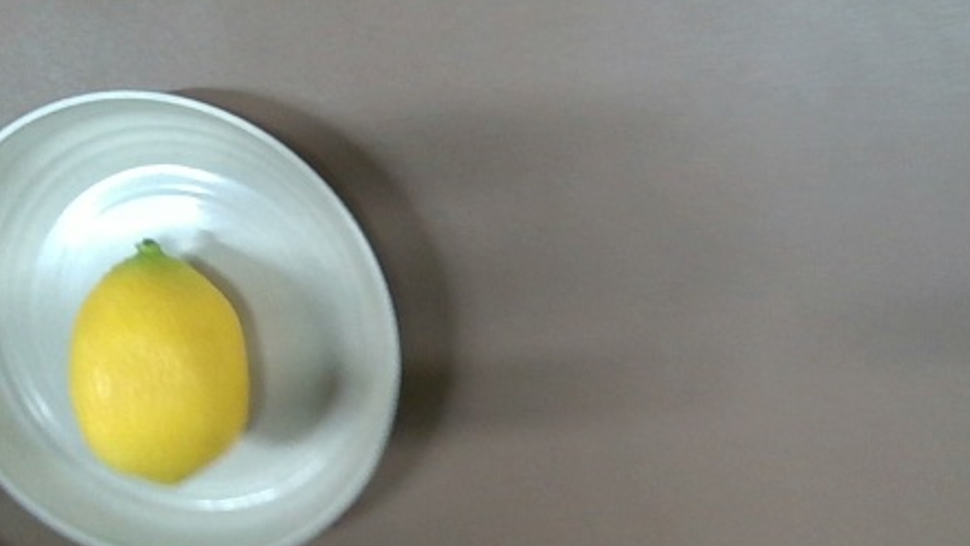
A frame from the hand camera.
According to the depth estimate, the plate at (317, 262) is 349 mm from the camera.
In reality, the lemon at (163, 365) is 69 mm wide.
